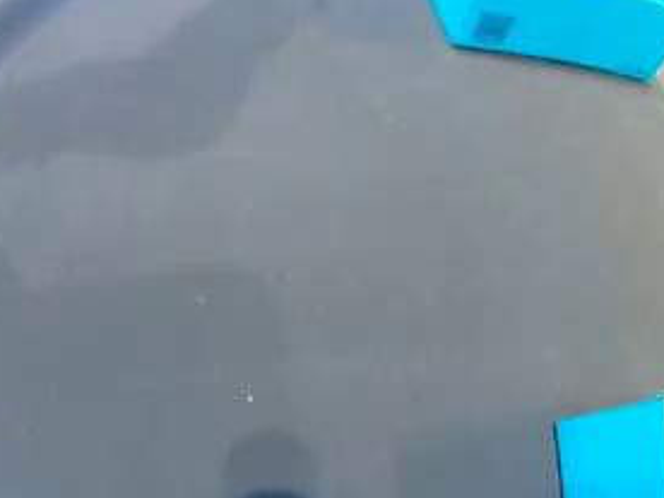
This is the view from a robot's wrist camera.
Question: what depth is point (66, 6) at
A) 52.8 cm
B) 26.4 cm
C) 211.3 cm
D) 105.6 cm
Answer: A

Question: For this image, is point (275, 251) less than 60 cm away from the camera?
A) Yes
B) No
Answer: A

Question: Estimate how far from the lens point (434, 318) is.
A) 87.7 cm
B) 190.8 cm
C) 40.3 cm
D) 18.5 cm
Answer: C

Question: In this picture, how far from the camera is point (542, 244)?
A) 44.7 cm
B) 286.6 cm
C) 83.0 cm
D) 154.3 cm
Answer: A

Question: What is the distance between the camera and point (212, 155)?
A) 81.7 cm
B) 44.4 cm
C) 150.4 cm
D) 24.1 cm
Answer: B

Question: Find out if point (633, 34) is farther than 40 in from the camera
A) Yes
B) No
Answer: B

